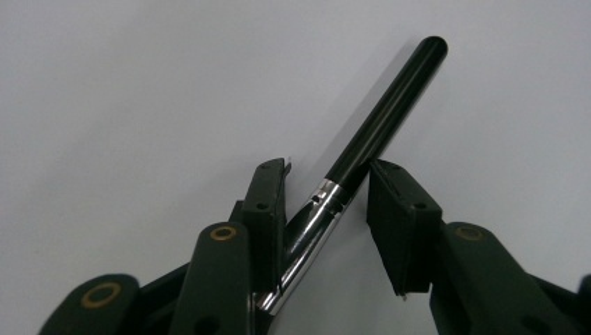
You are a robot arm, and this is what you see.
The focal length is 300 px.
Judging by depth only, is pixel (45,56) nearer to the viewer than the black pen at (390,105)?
No
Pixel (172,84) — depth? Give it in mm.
118 mm
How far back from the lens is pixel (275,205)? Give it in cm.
7.3 cm
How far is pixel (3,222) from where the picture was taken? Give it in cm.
10.5 cm
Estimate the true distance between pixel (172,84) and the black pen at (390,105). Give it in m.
0.083 m
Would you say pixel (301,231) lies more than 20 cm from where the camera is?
No
